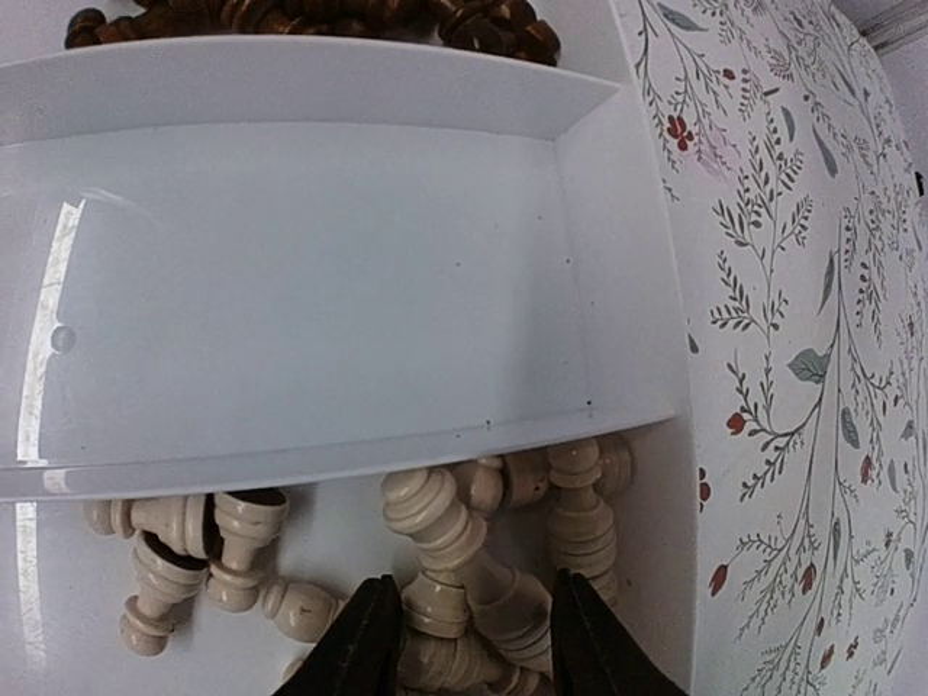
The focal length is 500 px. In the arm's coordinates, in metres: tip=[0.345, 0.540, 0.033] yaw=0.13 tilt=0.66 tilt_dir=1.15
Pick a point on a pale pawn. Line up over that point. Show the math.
Pale pawn: at (168, 579)
Where the gripper would land: (472, 597)
Gap right in the picture ≈ -0.062 m
Gap up in the picture ≈ 0.004 m
Picture right, in the arm's axes = (cos(yaw), sin(yaw)) = (cos(0.13), sin(0.13)) = (0.992, 0.130)
Picture up, in the arm's axes = (-sin(yaw), cos(yaw)) = (-0.130, 0.992)
Move = gap right × picture right + gap up × picture up = -0.062 × (0.992, 0.130) + 0.004 × (-0.130, 0.992) = (-0.062, -0.004) m
Target = tip + move = (0.345, 0.540) + (-0.062, -0.004) = (0.283, 0.536) m
Length of the move = √((-0.062)² + (-0.004)²) = 0.062 m
Lined up before the move (within 0.02 m)? 0.062 ≥ 0.02, so no
